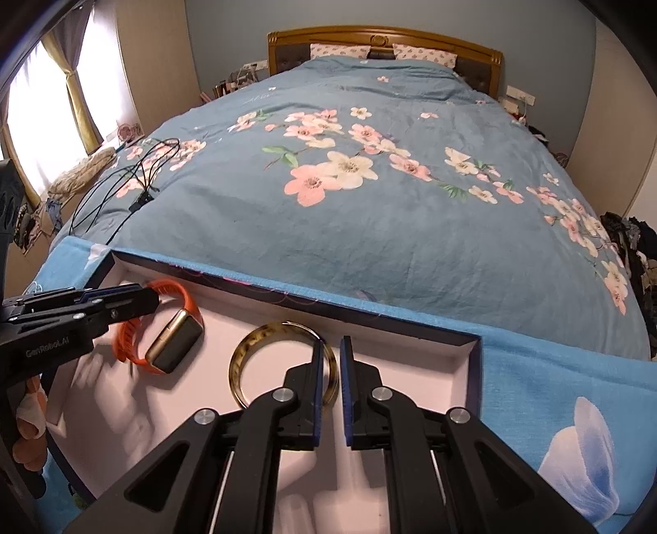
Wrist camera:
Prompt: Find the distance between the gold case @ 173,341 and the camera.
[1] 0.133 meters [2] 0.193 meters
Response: 1

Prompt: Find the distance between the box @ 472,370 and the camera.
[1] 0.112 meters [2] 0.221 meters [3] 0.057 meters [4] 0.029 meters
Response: 1

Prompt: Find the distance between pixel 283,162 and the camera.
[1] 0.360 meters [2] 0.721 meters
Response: 1

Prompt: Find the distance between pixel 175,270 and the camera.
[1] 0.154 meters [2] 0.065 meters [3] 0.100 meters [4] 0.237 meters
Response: 1

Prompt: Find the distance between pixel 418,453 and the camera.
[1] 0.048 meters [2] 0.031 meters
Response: 1

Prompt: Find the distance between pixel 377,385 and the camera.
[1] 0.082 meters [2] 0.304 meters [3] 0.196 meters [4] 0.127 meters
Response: 1

